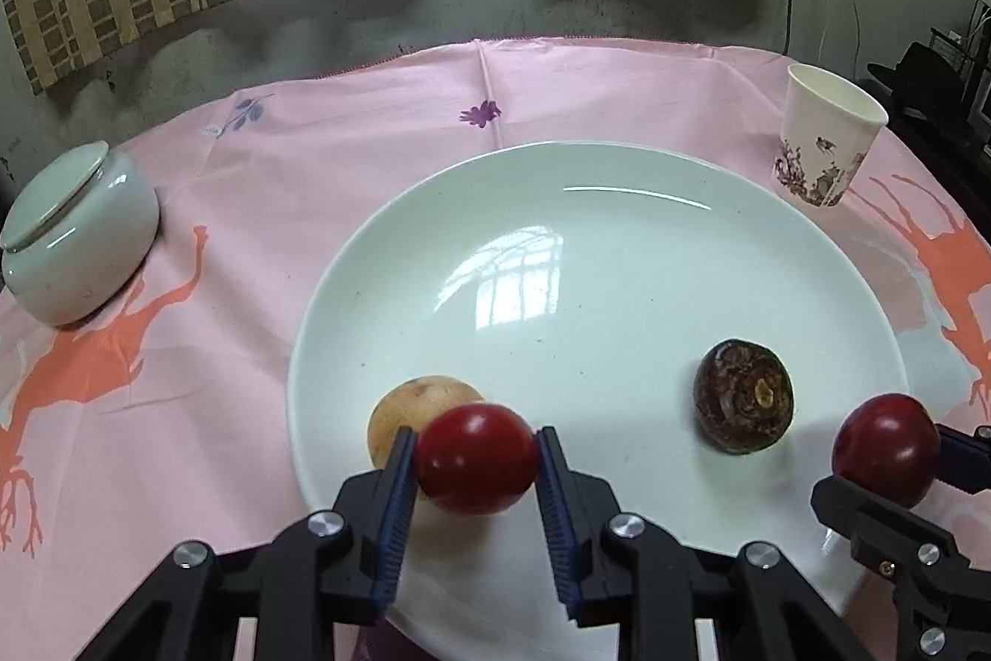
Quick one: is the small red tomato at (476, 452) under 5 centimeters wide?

Yes.

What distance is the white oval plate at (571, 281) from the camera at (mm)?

209 millimeters.

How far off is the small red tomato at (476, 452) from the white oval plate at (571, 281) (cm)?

12 centimeters.

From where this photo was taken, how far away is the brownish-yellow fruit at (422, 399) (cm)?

14 centimeters.

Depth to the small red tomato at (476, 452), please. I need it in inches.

4 inches.

